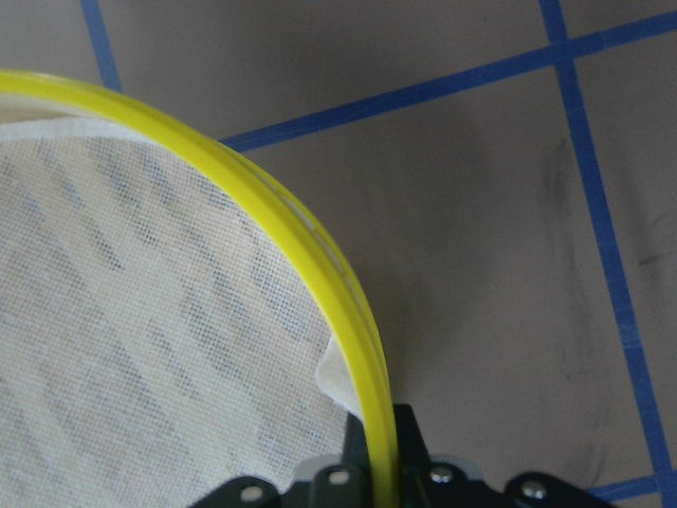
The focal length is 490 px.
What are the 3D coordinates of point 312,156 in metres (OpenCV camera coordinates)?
(-0.018, -0.052, 0.268)

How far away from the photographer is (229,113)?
27.0cm

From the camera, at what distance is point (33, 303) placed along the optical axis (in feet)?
0.520

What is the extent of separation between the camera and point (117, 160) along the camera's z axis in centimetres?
14.8

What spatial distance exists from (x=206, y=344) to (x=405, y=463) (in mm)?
74

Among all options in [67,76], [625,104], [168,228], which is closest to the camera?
[168,228]

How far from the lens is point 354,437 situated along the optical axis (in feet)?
0.438

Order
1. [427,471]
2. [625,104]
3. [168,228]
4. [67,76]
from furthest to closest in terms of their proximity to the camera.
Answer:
1. [67,76]
2. [625,104]
3. [168,228]
4. [427,471]

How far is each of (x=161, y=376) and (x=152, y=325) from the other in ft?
0.056

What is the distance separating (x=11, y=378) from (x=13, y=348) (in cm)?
1.0

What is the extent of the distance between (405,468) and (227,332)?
0.070m

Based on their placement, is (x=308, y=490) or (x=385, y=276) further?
(x=385, y=276)

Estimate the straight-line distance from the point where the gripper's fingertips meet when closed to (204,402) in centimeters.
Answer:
5.8

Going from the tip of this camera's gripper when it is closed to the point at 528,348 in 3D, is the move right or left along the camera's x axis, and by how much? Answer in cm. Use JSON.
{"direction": "right", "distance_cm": 8.8}

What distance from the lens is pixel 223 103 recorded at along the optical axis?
270 millimetres

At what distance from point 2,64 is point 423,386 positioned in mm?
301

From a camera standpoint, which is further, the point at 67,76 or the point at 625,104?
the point at 67,76

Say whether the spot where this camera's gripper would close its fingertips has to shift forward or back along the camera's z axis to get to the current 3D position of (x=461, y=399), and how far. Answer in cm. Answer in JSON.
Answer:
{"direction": "forward", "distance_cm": 10.8}

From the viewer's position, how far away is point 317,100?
0.266 m

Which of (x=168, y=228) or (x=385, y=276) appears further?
(x=385, y=276)

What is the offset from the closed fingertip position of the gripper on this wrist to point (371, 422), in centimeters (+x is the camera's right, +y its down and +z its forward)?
(-0.4, -1.9, -4.2)

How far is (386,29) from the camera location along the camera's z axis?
0.261 m

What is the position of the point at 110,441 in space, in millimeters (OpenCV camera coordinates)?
(-78, 64, 163)

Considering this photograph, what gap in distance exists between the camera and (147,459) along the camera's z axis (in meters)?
0.162

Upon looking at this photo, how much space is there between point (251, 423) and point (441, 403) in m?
0.141

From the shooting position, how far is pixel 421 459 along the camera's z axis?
12.1 cm

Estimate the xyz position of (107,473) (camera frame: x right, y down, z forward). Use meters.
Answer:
(-0.080, 0.075, 0.163)
